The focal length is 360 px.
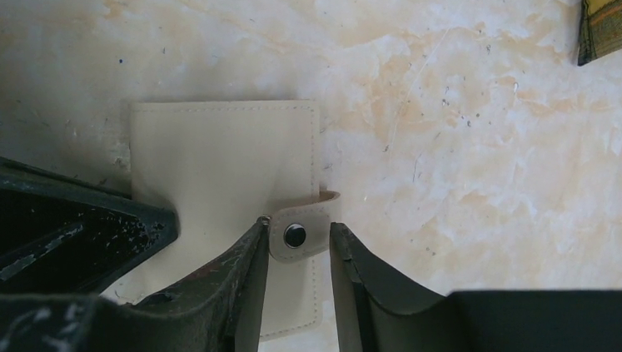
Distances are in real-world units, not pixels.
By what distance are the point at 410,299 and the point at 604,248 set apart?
27.3cm

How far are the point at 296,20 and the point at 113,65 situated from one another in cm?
7.9

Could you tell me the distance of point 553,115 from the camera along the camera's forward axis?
0.225m

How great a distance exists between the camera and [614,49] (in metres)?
0.201

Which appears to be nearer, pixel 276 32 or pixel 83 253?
pixel 83 253

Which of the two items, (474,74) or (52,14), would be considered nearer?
(52,14)

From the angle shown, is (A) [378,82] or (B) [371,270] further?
(A) [378,82]

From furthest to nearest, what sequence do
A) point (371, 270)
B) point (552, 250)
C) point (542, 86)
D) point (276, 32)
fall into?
1. point (552, 250)
2. point (542, 86)
3. point (276, 32)
4. point (371, 270)

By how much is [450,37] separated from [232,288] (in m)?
0.173

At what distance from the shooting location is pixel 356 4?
0.171 meters

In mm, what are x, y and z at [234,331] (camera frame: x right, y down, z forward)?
(-16, 32, 74)

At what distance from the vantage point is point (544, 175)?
9.02 inches

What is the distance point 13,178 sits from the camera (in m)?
0.088

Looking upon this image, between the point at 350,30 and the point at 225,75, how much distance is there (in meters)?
0.064

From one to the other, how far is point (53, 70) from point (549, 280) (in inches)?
11.92

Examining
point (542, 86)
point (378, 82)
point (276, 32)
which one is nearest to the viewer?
point (276, 32)

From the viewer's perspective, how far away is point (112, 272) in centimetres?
11.7

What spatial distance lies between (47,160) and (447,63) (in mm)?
190

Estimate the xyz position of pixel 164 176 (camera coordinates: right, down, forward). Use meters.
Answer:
(-0.056, 0.000, 0.136)

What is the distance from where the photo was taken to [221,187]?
143 mm

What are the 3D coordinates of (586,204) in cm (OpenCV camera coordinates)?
(19.1, 2.0, 24.7)

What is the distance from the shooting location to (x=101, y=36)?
5.38 inches

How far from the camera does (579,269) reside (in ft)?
0.832
